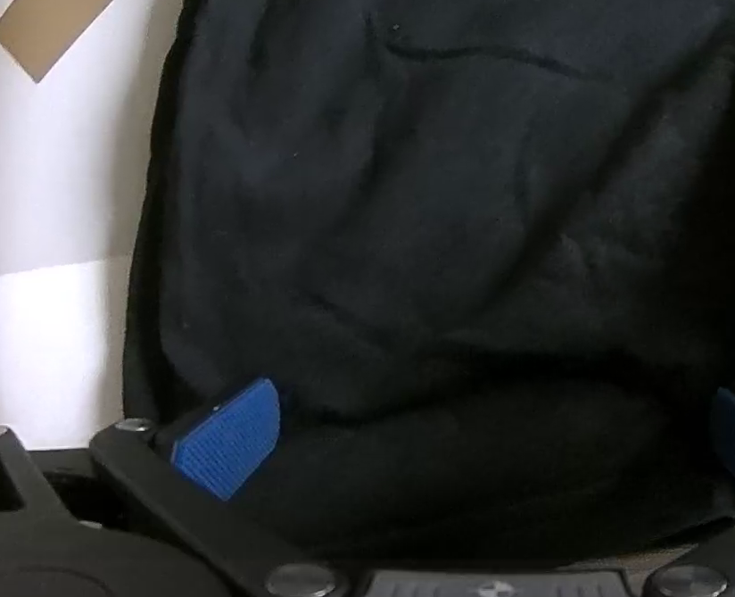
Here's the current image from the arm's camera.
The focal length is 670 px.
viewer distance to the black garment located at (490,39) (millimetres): 172
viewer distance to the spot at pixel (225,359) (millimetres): 162
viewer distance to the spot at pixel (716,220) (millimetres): 151
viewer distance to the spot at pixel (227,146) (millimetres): 169
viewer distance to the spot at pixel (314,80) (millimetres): 173
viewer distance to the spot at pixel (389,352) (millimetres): 157
